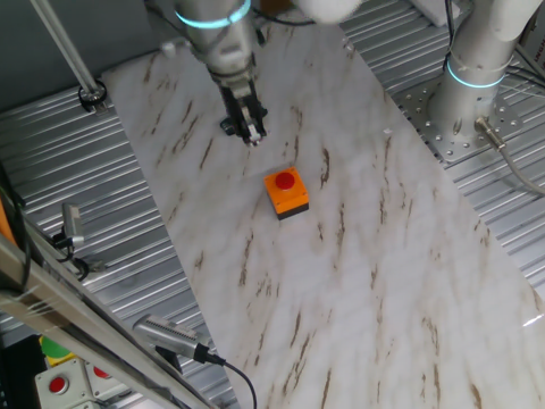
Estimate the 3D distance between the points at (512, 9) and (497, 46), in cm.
9.5
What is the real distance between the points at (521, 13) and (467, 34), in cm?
11.2
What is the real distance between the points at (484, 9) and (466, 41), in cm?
9.2
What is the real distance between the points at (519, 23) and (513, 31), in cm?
1.9
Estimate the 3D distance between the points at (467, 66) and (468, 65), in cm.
0.4
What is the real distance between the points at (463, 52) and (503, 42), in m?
0.081
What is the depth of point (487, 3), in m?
0.912
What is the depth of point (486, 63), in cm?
103.1
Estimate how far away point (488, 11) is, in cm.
92.2
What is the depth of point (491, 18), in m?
0.931
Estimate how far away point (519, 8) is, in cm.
91.1
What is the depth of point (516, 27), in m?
0.962
